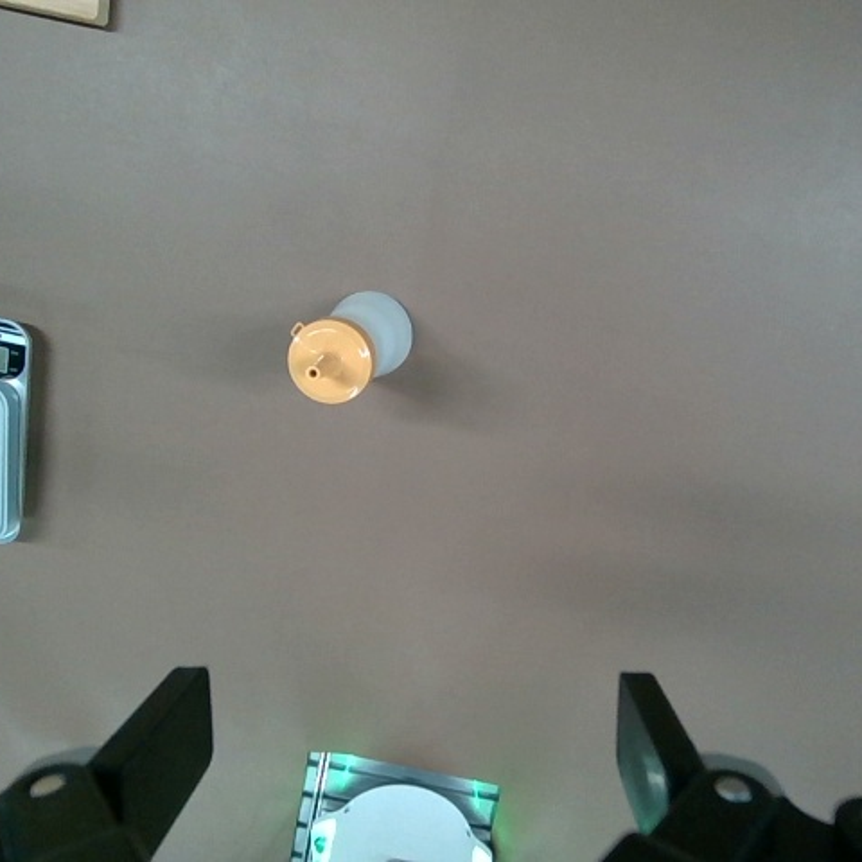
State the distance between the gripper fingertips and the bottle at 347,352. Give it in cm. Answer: 29.3 cm
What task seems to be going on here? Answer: Possibly reaching for the bottle
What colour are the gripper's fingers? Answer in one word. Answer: Black
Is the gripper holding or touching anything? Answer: No, the gripper is open and is not holding anything.
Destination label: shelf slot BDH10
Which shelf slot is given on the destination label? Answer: The destination label gives shelf slot BDH10.
